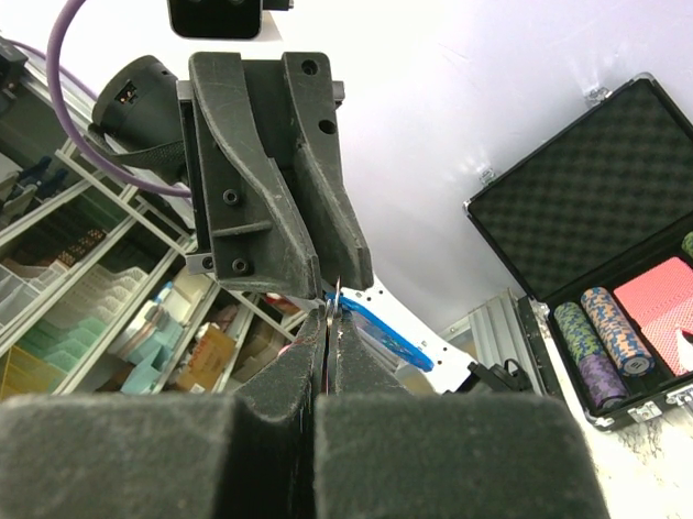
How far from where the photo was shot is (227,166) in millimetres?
186

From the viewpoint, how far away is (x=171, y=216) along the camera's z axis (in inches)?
103.71

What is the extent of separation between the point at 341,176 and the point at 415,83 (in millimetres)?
533

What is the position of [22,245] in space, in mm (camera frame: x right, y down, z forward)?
(-1571, -67, 2086)

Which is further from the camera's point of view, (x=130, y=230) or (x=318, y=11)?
(x=130, y=230)

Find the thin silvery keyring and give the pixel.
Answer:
(336,295)

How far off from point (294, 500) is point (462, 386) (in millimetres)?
502

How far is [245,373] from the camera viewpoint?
279.6 centimetres

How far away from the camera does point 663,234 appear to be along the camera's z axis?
0.59 m

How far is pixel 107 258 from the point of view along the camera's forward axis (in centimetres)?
238.1

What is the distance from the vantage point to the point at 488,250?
2.551ft

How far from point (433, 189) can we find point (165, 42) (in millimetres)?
466

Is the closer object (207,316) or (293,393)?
(293,393)

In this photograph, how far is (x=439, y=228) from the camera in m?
0.76

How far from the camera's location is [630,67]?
589 mm

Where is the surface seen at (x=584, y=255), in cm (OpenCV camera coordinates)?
(36.1, -0.6, 64.6)

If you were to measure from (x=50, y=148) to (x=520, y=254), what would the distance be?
8.824 ft

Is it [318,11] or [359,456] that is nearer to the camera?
[359,456]
